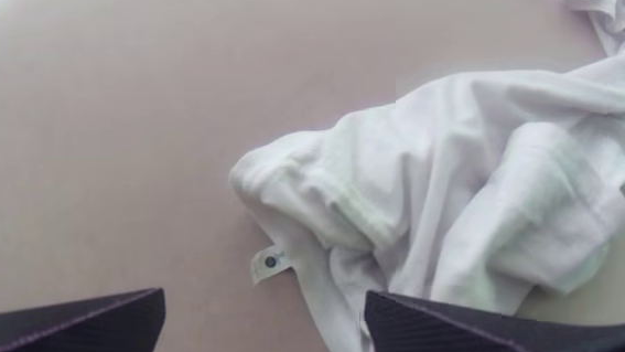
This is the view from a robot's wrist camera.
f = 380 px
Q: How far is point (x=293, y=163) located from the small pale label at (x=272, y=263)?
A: 68 mm.
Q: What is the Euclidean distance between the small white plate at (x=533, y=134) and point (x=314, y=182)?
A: This image doesn't seem to have a small white plate in it.
